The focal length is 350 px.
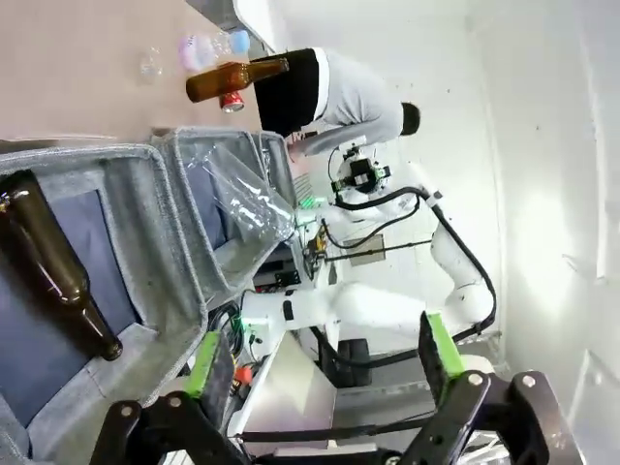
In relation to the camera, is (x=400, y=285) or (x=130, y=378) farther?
(x=400, y=285)

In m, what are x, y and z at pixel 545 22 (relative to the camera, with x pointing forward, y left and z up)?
(1.645, -1.579, 1.444)

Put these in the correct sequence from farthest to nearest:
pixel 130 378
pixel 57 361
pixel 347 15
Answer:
pixel 347 15 → pixel 130 378 → pixel 57 361

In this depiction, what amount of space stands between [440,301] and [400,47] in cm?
266.8

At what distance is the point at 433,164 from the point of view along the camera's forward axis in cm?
326.4

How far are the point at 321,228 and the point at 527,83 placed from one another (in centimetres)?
198.6

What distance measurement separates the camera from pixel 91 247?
12.69 inches

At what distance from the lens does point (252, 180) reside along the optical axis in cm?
60.2

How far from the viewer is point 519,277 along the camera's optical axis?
10.026 feet

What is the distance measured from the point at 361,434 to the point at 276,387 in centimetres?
44.1

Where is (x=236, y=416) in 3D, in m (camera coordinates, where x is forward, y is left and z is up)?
(0.788, 0.184, -0.445)

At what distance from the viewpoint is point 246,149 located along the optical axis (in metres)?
0.64

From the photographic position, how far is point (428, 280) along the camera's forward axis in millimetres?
3549

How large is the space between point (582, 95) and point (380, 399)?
10.831ft

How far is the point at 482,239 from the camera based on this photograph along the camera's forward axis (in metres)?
3.39

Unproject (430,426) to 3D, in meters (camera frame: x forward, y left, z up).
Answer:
(0.076, -0.030, -0.047)

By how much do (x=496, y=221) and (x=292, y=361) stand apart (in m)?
3.00

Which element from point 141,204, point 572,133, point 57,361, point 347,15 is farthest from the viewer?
point 347,15

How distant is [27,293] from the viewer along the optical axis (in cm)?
22.6

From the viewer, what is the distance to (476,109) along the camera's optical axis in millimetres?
3045

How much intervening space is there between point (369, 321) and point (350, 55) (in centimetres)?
298.9

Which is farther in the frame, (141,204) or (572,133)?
(572,133)

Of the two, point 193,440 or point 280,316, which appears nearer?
point 193,440
